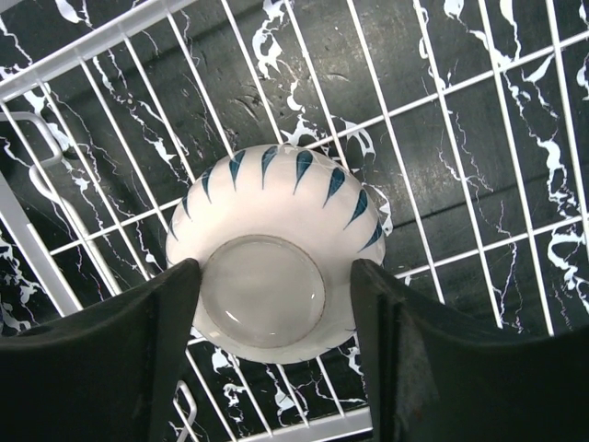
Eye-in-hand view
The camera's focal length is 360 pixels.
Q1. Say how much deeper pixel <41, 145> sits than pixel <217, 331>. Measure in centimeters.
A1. 8.1

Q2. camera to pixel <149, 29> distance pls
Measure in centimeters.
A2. 21.3

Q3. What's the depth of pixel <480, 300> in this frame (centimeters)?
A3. 24.8

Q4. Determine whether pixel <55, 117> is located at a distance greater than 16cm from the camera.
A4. yes

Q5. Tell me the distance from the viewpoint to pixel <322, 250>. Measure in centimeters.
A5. 14.4

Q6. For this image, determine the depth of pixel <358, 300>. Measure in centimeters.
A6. 13.4

